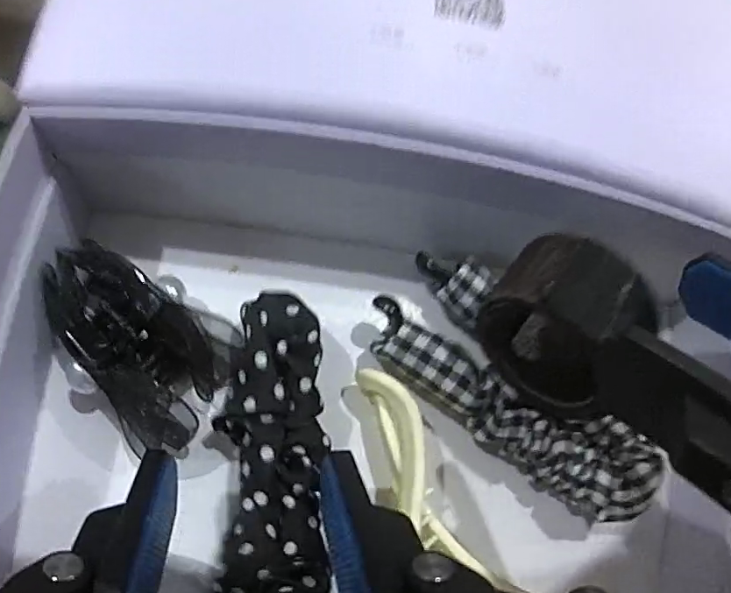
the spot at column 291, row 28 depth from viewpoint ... 111 mm
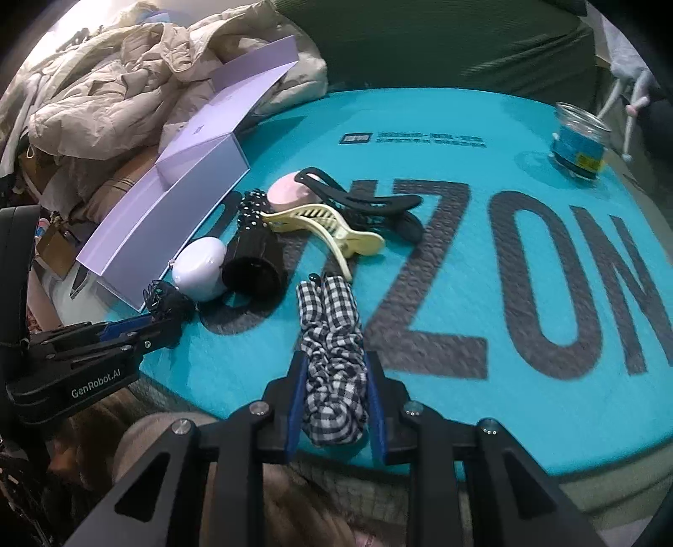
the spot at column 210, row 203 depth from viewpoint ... 265 mm
